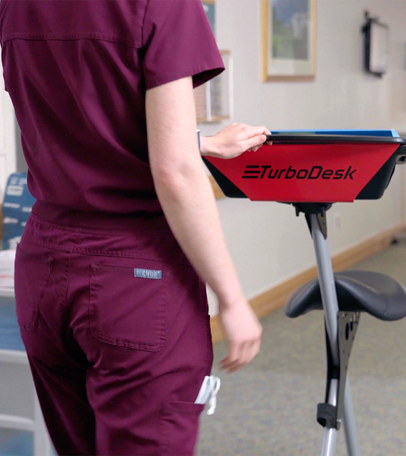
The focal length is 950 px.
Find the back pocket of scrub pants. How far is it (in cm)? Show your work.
Pixel: (129, 305)
Edges: (122, 267), (138, 349)
Size in pixels = sqrt((138 - 122)^2 + (349 - 267)^2) = 84 px
Actual size ≈ 14.8 cm
Distance = focal length * actual size / size in pixels = 950 * 14.8 / 84 = 167.4 cm
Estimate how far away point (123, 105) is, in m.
1.64
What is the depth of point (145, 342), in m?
1.68
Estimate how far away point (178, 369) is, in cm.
170.1
